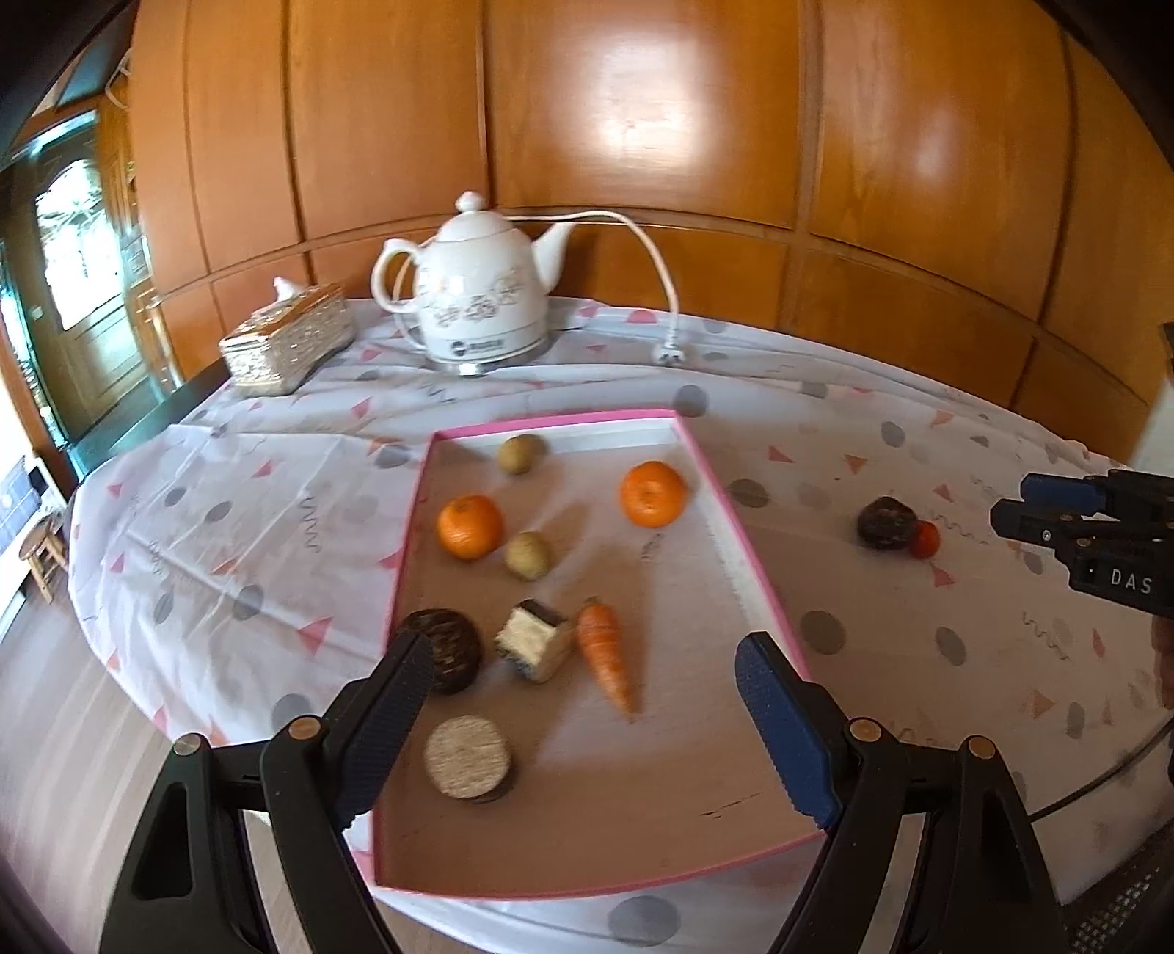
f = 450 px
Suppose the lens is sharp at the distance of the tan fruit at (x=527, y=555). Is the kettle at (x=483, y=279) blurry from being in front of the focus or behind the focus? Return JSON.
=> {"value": "behind the focus"}
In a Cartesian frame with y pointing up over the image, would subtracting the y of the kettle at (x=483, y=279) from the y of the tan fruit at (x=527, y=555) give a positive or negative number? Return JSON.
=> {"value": "negative"}
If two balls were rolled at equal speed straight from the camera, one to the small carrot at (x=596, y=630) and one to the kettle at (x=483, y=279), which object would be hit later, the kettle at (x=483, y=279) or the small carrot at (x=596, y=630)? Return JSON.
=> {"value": "the kettle"}
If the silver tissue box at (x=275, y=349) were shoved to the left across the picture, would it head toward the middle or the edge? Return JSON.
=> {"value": "the edge"}
